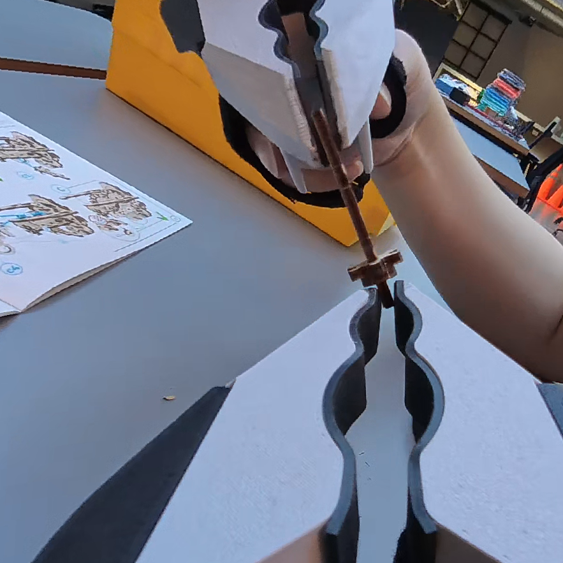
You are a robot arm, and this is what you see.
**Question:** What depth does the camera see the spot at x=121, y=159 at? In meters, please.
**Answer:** 0.417 m

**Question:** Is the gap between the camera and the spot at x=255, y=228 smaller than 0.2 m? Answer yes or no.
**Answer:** no

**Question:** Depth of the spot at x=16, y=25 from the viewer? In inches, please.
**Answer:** 22.2 in

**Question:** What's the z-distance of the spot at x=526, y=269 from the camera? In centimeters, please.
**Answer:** 34.6 cm

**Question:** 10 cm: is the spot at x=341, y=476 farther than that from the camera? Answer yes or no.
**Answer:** no

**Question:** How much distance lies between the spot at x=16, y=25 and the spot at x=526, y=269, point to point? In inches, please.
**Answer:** 20.2 in

